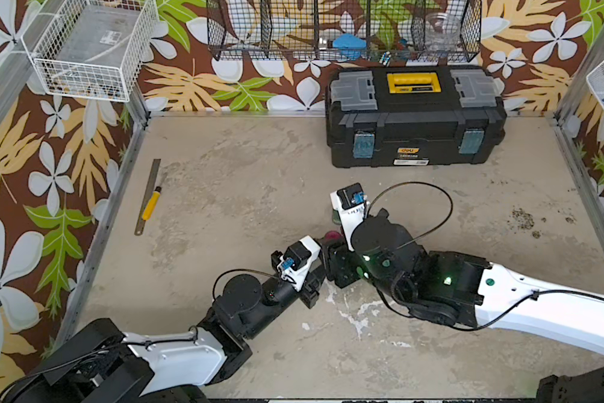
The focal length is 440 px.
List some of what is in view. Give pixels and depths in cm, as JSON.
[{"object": "yellow handled metal file", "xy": [154, 193], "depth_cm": 105.6}, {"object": "blue object in basket", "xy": [352, 46], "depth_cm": 95.9}, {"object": "black wire basket", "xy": [319, 12], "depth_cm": 98.8}, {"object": "black toolbox", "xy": [376, 115], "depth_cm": 98.6}]
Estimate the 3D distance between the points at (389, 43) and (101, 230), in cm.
83.5
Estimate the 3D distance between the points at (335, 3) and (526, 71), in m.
0.546
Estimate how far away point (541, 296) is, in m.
0.486
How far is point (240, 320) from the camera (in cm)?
63.9
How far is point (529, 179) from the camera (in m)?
1.098
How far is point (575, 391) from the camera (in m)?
0.609
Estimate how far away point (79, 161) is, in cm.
97.4
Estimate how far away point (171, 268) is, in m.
0.948
